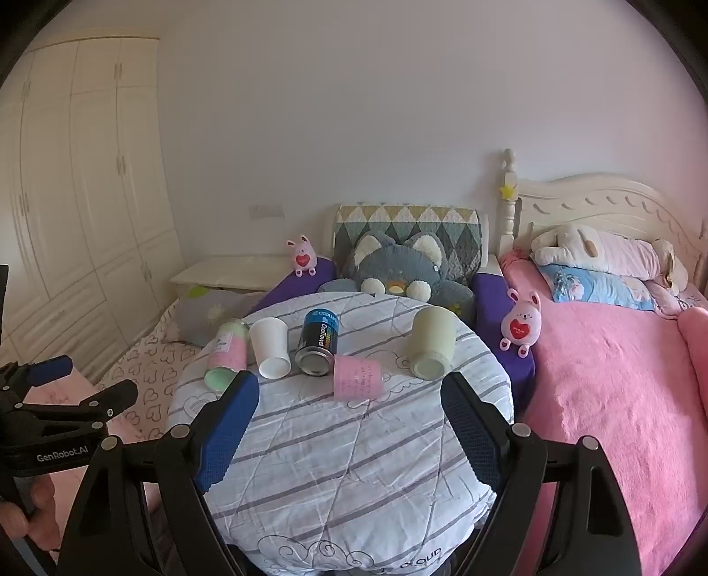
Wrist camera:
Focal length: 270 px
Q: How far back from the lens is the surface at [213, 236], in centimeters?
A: roughly 172.6 centimeters
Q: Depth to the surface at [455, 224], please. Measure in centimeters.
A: roughly 109.9 centimeters
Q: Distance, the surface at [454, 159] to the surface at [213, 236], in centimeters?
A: roughly 157.9 centimeters
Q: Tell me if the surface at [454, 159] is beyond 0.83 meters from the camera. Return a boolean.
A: true
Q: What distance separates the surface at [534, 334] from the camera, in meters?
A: roughly 0.586 meters
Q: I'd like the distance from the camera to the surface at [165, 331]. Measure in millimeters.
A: roughly 1260 millimeters
